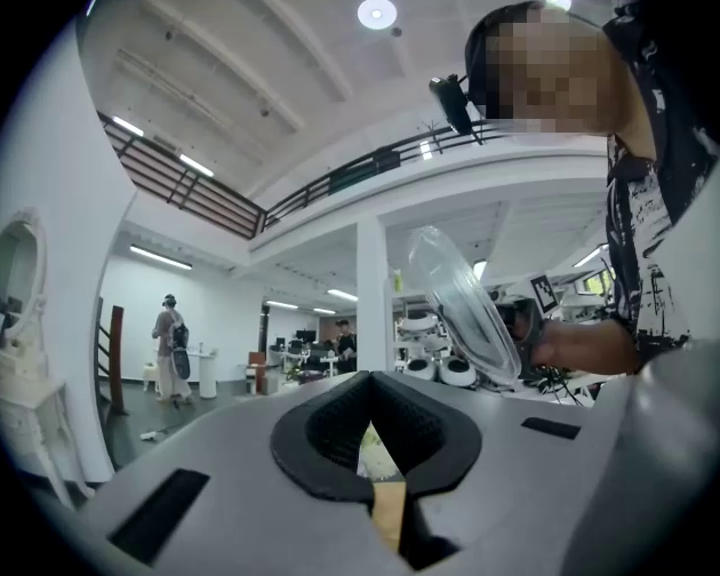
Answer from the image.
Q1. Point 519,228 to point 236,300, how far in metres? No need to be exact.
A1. 6.3

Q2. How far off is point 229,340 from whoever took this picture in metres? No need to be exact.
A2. 3.6

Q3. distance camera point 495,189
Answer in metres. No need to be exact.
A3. 1.3

